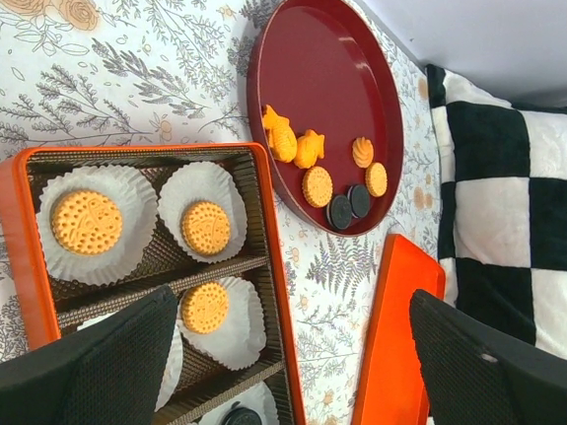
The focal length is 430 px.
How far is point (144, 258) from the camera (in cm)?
34.7
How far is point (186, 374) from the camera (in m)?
0.372
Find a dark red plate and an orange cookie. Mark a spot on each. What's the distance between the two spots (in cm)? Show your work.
Dark red plate: pixel (319, 72), depth ≈ 53.6 cm
Orange cookie: pixel (87, 220), depth ≈ 30.4 cm
Difference in the image plane ≈ 26.7 cm
Depth difference = 53.6 - 30.4 = 23.2 cm
Straight-line distance = √(difference in the image plane² + depth difference²) = √(26.7² + 23.2²) = 35.4 cm
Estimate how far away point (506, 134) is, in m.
0.730
